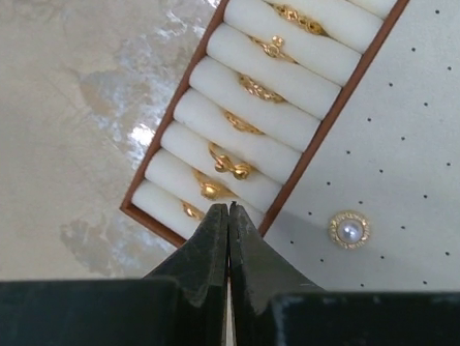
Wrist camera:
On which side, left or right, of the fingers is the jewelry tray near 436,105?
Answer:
Right.
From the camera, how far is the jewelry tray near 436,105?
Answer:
147 mm.
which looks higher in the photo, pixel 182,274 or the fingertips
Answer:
The fingertips.
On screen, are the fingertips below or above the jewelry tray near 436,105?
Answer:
Below.
